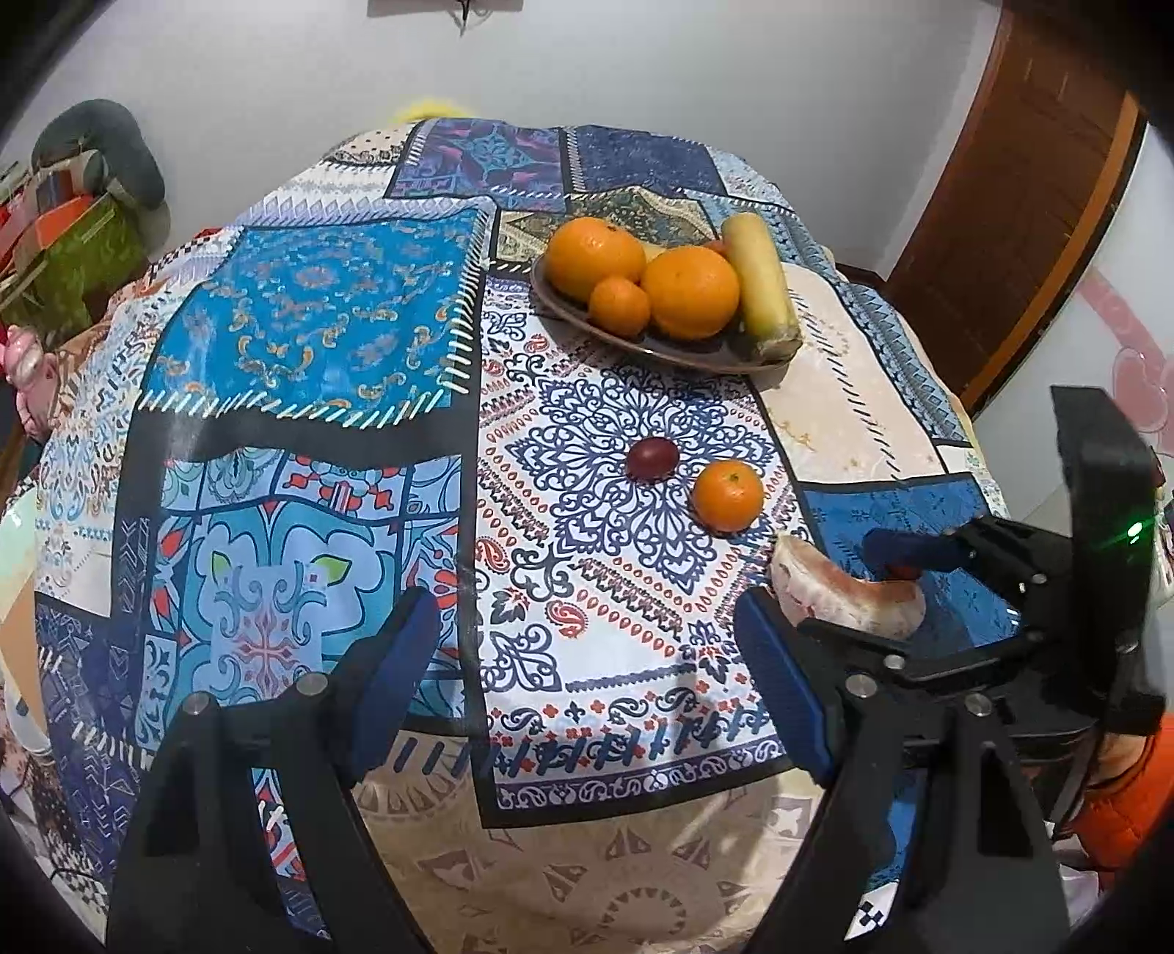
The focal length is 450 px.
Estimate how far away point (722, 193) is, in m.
0.492
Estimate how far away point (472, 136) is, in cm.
45.4
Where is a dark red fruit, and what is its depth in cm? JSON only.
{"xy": [651, 458], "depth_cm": 21.2}
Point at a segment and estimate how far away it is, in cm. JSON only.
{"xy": [844, 598], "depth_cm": 17.0}
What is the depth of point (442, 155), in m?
0.396
